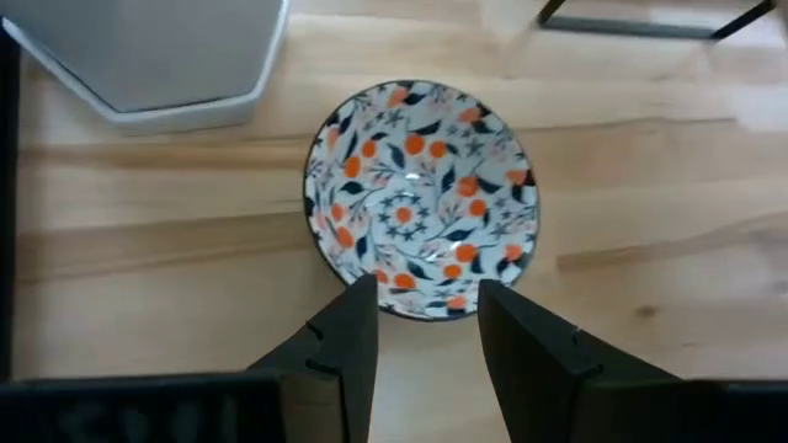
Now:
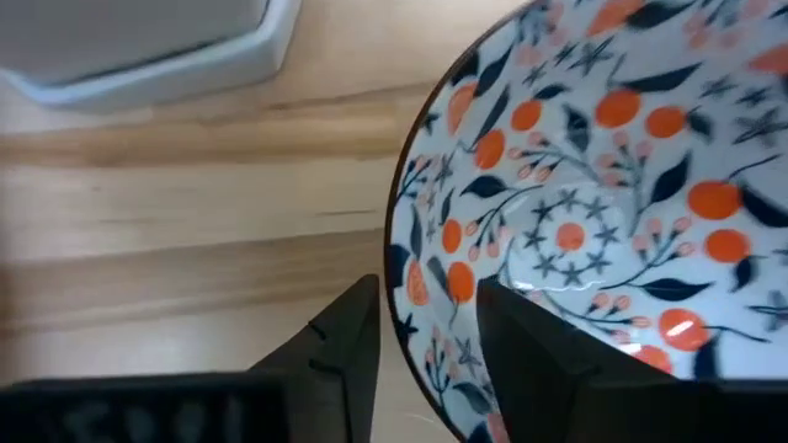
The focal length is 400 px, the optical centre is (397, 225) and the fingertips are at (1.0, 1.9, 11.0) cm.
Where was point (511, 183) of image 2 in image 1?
[366, 186]
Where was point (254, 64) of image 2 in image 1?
[241, 113]
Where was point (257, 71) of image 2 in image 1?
[241, 118]
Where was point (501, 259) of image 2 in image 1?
[367, 228]
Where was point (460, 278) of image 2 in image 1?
[344, 235]
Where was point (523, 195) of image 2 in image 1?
[375, 193]
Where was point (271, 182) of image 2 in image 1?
[240, 182]
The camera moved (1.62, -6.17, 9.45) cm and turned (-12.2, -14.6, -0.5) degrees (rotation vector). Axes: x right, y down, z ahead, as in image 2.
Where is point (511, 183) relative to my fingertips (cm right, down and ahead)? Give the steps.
Match in image 1: (366, 186)
Lens distortion: small
Without the rotation = (366, 186) rotated by (12.2, 14.6, 0.5) degrees = (471, 95)
Parallax in y = 95 - 183 = -88 px
Pixels from centre = 95 - 225 = -130 px
Depth = (focal length * move down - pixels from centre * move ahead) / parallax = (400 * (-6.17) - (-130) * 9.45) / (-88) = (-2468 - (-1228.5)) / (-88) = -1239.5 / (-88) = 14.1 cm
Right of the camera = (x - centre x) * depth / focal length = (511 - 397) * 14.1 / 400 = 4.0 cm
Down from the camera = (y - centre y) * depth / focal length = (183 - 225) * 14.1 / 400 = -1.5 cm
From the fingertips = (right, down, depth) - fingertips = (4.0, -1.5, 14.1) - (1.0, 1.9, 11.0) = (3.0, -3.4, 3.1) cm
Is that point where the fingertips would close? no
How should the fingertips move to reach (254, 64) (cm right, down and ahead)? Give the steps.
Match in image 1: (241, 113)
Lens distortion: small
Without the rotation = (241, 113) rotated by (12.2, 14.6, 0.5) degrees = (344, 24)
Parallax in x = 344 - 254 = 90 px
Pixels from centre = 344 - 397 = -53 px
Depth = (focal length * move right - pixels from centre * move ahead) / parallax = (400 * 1.62 - (-53) * 9.45) / 90 = (648 - (-500.85)) / 90 = 1148.85 / 90 = 12.8 cm
Right of the camera = (x - centre x) * depth / focal length = (254 - 397) * 12.8 / 400 = -4.6 cm
Down from the camera = (y - centre y) * depth / focal length = (64 - 225) * 12.8 / 400 = -5.2 cm
From the fingertips = (right, down, depth) - fingertips = (-4.6, -5.2, 12.8) - (1.0, 1.9, 11.0) = (-5.6, -7.1, 1.8) cm
Is that point where the fingertips would close? no
